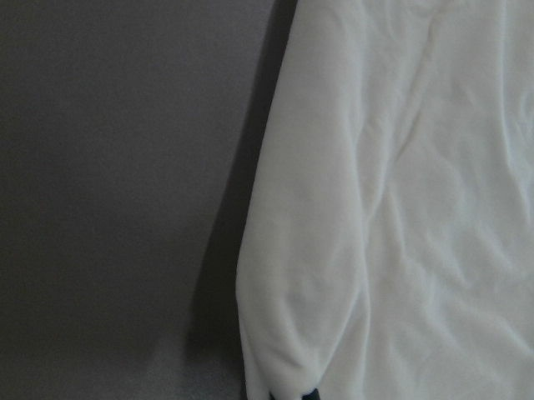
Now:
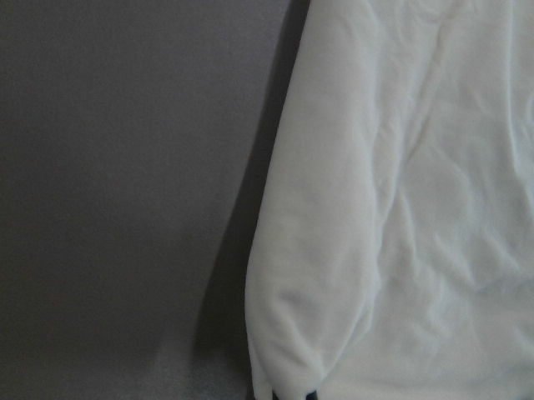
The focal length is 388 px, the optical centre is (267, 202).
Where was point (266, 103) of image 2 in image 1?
[254, 98]
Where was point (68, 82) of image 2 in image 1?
[49, 74]
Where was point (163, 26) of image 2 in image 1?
[147, 17]
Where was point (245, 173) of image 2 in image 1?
[232, 169]
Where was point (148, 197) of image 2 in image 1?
[132, 192]
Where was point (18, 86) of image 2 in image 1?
out of view
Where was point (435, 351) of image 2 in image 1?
[427, 350]
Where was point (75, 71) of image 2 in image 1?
[56, 63]
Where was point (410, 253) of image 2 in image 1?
[400, 251]
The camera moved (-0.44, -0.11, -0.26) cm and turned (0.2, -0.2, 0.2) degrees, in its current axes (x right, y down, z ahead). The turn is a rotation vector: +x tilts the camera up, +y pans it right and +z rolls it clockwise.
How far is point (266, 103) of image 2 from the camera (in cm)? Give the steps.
In image 1: (254, 98)
Lens distortion: small
Corrected for the turn = (254, 98) rotated by (-0.2, 0.2, -0.2) degrees = (255, 100)
Disparity in x = 255 - 266 = -11 px
Pixels from centre = 255 - 267 = -12 px
Depth = (focal length * move right - pixels from centre * move ahead) / disparity = (388 * (-0.44) - (-12) * (-0.26)) / (-11) = (-170.72 - 3.12) / (-11) = -173.84 / (-11) = 15.8 cm
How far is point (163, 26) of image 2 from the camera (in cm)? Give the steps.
In image 1: (147, 17)
Lens distortion: small
Corrected for the turn = (147, 17) rotated by (-0.2, 0.2, -0.2) degrees = (148, 19)
Disparity in x = 148 - 163 = -15 px
Pixels from centre = 148 - 267 = -119 px
Depth = (focal length * move right - pixels from centre * move ahead) / disparity = (388 * (-0.44) - (-119) * (-0.26)) / (-15) = (-170.72 - 30.94) / (-15) = -201.66 / (-15) = 13.4 cm
